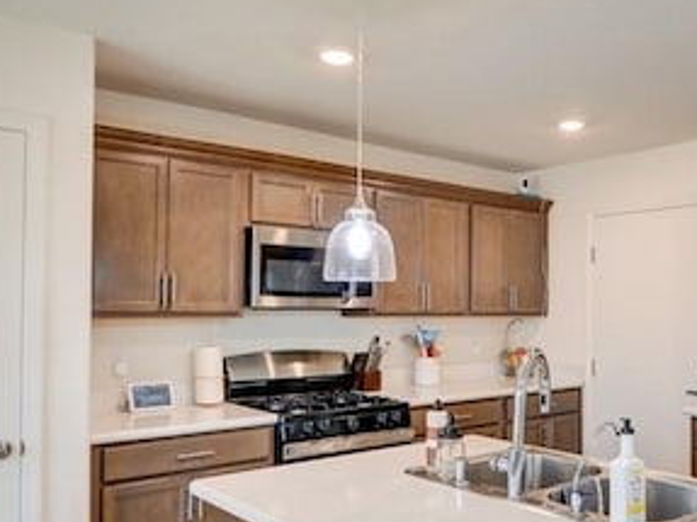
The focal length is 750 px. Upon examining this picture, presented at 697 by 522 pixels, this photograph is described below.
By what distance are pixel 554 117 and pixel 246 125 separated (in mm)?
1714

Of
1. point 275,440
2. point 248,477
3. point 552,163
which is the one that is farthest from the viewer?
point 552,163

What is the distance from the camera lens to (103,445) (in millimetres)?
3192

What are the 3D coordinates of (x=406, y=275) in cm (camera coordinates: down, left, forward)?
(9, -38, 455)

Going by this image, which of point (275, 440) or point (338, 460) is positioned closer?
point (338, 460)

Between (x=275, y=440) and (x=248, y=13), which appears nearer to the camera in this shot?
(x=248, y=13)

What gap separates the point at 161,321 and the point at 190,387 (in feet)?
1.23

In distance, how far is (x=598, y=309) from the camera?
489 cm

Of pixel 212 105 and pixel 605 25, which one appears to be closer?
pixel 605 25

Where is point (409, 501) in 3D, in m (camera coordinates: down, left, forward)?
(0.68, -0.18, 2.09)

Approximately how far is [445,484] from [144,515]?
61.2 inches

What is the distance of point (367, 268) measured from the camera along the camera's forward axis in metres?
2.47

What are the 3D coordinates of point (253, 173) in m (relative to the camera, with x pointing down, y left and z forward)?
(-0.45, 0.46, 3.99)

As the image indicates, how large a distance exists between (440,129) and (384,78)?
0.98 meters

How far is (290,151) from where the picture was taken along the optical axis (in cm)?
448

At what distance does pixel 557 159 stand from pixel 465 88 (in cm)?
175

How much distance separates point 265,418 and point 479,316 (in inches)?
82.9

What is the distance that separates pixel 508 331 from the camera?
540 centimetres

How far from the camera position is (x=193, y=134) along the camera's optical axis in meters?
4.14

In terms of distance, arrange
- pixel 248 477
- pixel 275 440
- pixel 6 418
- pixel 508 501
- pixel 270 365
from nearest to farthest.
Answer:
1. pixel 508 501
2. pixel 248 477
3. pixel 6 418
4. pixel 275 440
5. pixel 270 365

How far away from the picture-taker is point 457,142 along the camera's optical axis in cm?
462

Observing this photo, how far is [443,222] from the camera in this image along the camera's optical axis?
4729mm

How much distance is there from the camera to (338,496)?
2.17m
